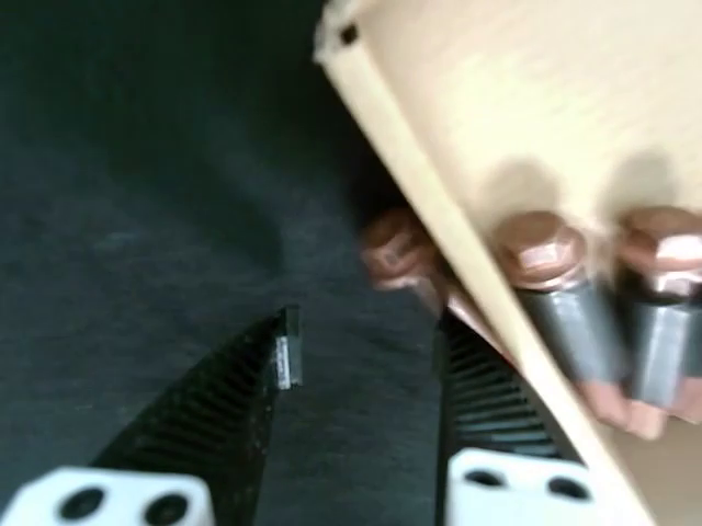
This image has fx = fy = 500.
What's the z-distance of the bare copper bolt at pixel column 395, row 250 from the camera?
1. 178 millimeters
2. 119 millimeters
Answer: 2. 119 millimeters
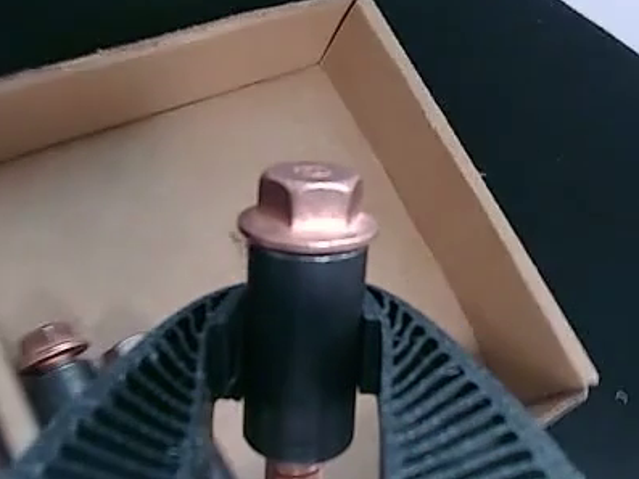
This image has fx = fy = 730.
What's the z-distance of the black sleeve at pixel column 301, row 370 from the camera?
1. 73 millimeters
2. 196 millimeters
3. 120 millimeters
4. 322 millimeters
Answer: 3. 120 millimeters
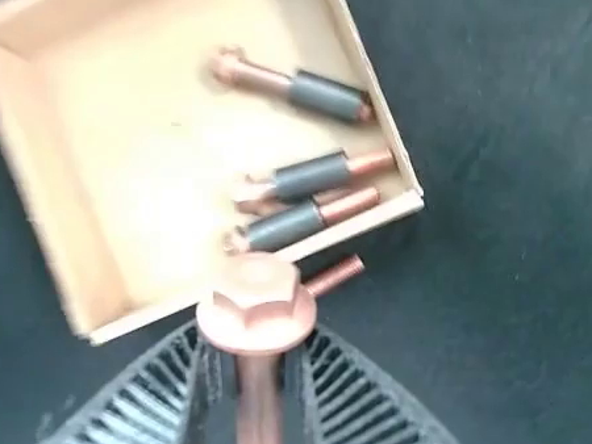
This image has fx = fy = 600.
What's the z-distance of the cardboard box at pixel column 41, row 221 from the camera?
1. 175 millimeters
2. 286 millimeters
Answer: 2. 286 millimeters
